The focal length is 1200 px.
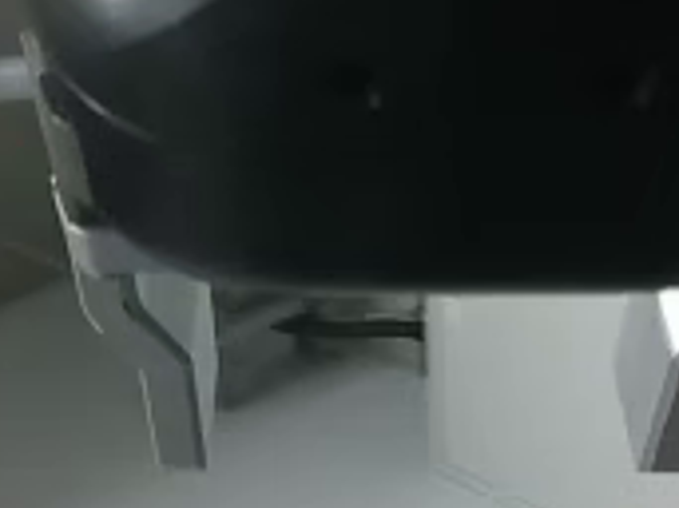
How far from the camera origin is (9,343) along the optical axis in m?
2.372

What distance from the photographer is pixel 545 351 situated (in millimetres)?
1627

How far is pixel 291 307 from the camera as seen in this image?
2.103 m

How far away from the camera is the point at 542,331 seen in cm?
161.9

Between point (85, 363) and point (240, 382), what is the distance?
325 mm

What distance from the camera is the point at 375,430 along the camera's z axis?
199.0cm

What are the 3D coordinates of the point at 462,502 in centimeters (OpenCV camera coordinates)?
(18.6, 37.4, 179.5)

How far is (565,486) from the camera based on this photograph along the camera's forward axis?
167.7 cm

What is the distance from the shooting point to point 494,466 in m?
1.782

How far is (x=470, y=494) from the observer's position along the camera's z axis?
180.9cm

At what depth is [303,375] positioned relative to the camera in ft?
7.119

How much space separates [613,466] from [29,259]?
57.78 inches

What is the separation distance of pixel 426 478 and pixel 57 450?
0.626 meters

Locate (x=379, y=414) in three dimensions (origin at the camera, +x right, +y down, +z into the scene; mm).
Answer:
(68, 273, 2033)

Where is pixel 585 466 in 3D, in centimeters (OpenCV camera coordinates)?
(33.8, 29.1, 163.9)
